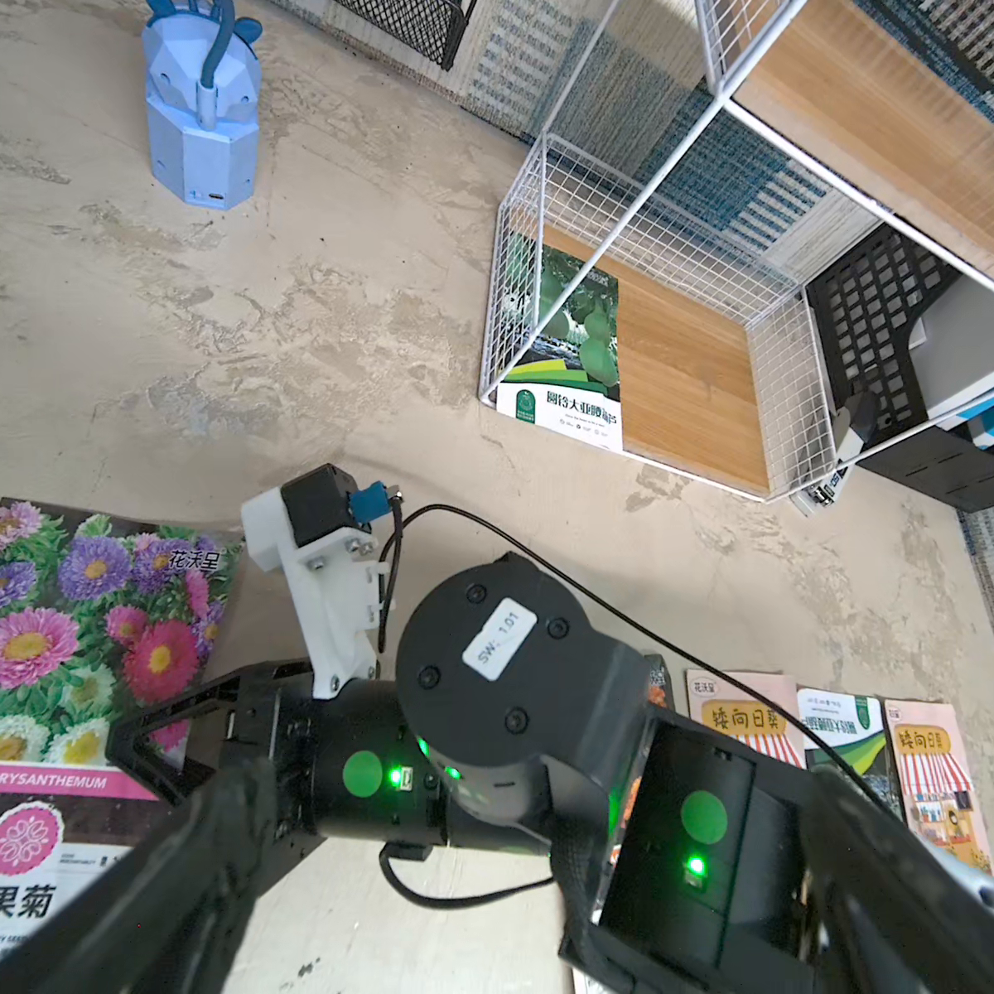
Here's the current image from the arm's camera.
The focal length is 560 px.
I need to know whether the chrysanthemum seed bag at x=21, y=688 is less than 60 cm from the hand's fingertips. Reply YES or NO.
YES
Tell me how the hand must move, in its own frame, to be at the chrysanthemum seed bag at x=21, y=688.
22.2 cm to the left, 9.6 cm down, 11.6 cm forward
